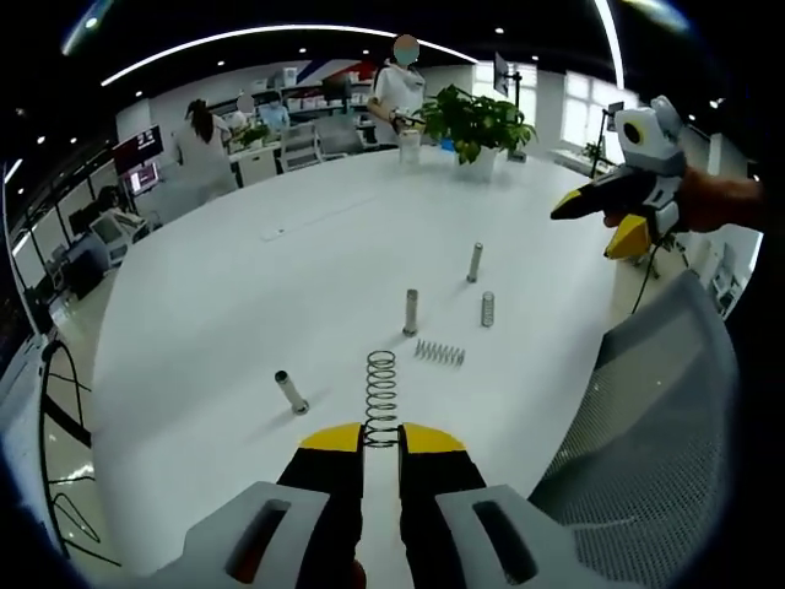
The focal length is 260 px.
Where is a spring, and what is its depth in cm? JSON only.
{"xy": [429, 350], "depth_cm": 27.5}
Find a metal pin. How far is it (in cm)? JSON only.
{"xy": [298, 404], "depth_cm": 21.3}
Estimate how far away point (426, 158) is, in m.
1.04
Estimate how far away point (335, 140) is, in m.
1.95
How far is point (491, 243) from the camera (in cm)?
44.5
